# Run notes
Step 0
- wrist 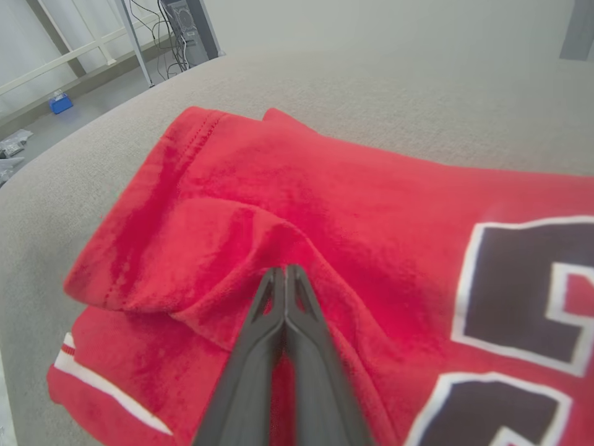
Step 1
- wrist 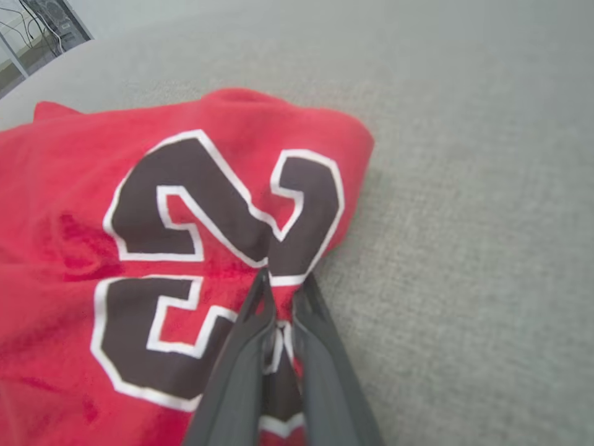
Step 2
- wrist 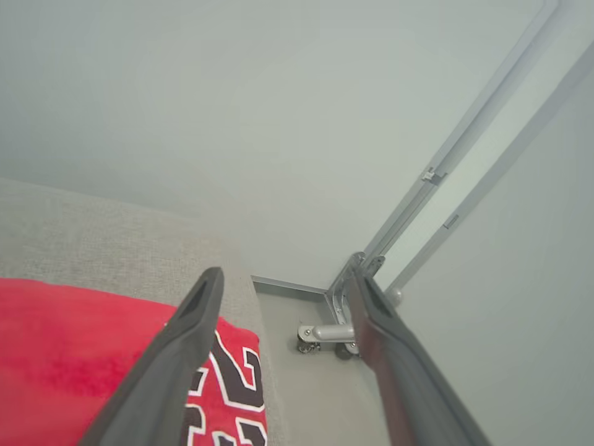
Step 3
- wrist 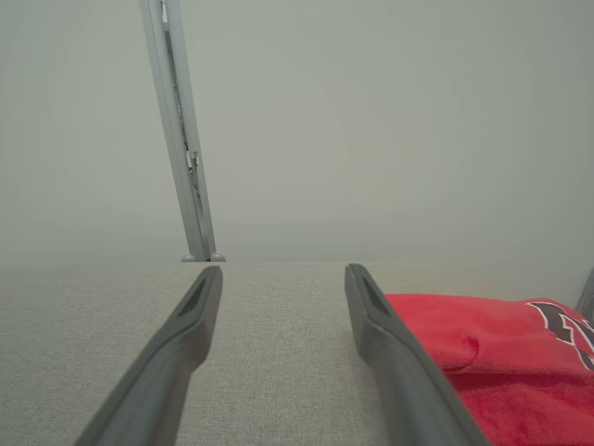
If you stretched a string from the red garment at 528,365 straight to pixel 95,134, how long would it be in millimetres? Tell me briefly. Around 844 millimetres, point to point.
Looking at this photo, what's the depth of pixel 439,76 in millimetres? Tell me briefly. It's 626 millimetres away.
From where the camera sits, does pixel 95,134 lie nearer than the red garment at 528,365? no
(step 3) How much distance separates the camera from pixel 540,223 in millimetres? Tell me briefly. Depth: 707 millimetres.
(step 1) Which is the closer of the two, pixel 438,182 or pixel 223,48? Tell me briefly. The nearer one is pixel 438,182.
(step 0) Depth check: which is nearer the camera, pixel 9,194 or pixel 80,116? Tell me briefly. Going with pixel 9,194.
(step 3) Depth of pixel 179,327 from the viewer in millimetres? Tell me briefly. It's 78 millimetres away.
